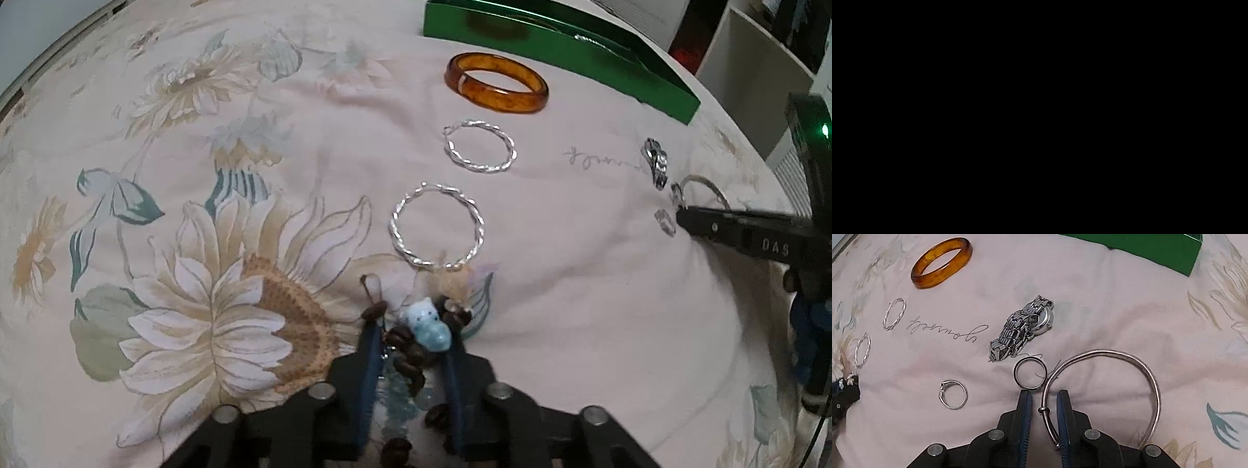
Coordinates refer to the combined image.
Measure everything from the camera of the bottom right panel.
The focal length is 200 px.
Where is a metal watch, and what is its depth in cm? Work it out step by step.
Pixel: (1023, 327)
Edge pixels: (989, 355), (1053, 303)
Size in pixels = sqrt((1053 - 989)^2 + (355 - 303)^2) = 82 px
Actual size: about 5.3 cm
Distance = focal length * actual size / size in pixels = 200 * 5.3 / 82 = 12.9 cm
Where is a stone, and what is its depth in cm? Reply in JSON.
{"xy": [953, 394], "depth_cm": 11.1}
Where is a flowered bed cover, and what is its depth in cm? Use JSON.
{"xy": [1136, 305], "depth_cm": 11.7}
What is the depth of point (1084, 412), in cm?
9.4
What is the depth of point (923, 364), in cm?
12.6
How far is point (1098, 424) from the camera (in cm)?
8.9
